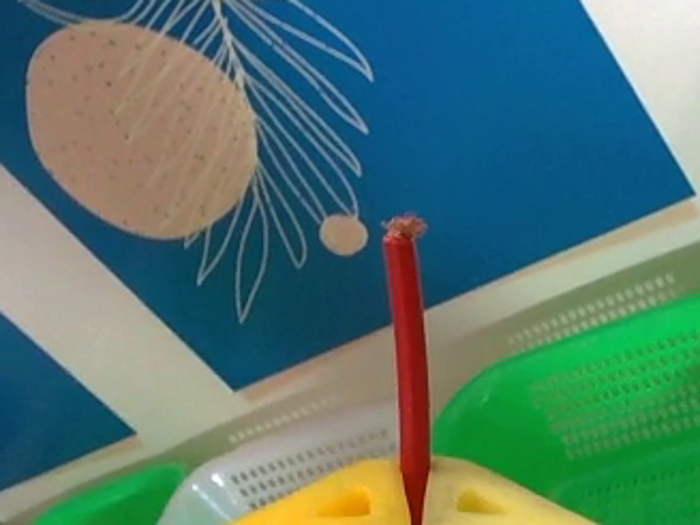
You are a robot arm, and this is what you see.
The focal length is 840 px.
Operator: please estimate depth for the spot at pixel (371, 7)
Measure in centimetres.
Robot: Looks like 49.6cm.
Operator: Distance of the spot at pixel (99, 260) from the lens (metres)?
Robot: The depth is 0.674m.
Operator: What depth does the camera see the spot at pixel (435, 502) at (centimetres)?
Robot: 8.1cm from the camera.
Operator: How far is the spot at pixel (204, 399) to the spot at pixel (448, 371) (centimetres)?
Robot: roughly 22.3cm
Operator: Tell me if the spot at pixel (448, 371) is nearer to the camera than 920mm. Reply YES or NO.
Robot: YES
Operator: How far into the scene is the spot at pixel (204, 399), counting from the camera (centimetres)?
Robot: It's roughly 75.5cm from the lens.
